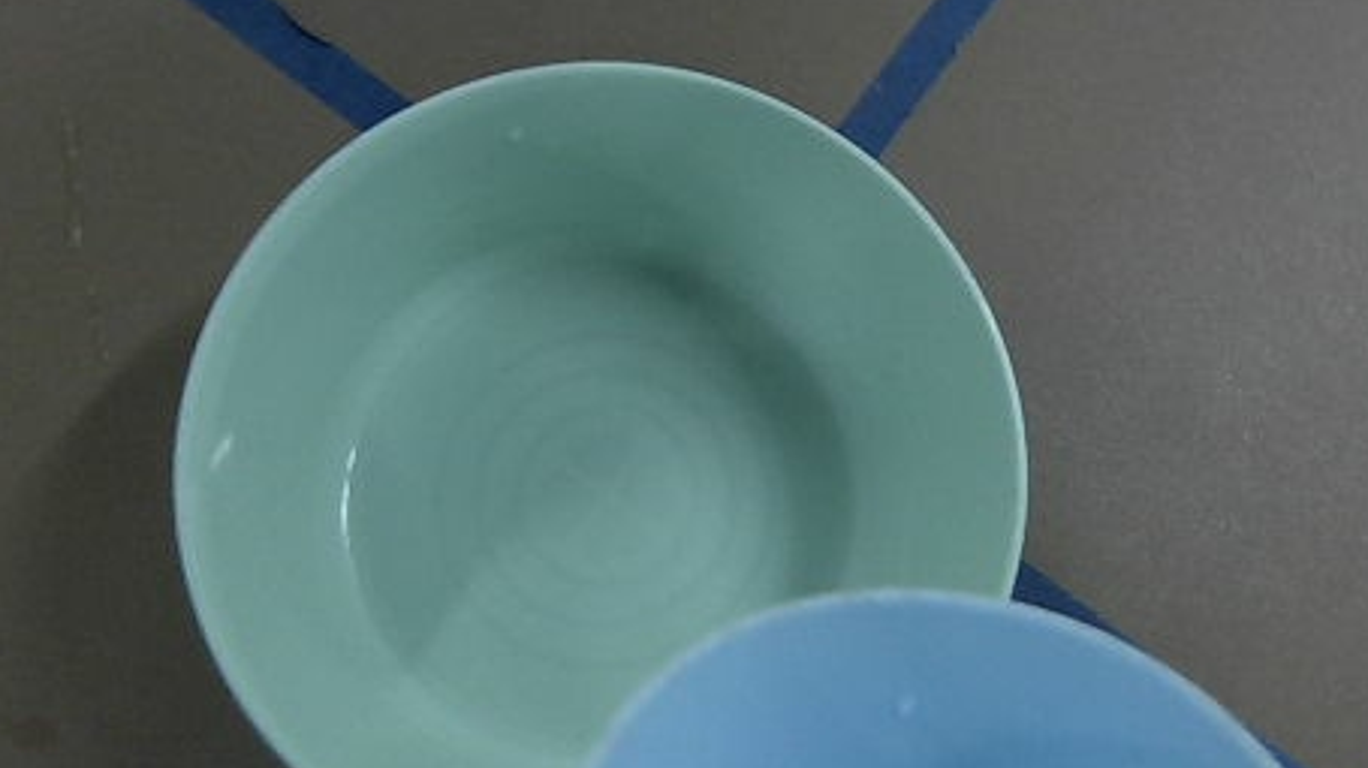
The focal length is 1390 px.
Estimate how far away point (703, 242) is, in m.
0.241
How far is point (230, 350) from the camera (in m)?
0.198
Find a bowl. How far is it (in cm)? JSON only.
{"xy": [598, 365], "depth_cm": 24.4}
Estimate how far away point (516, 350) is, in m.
0.241
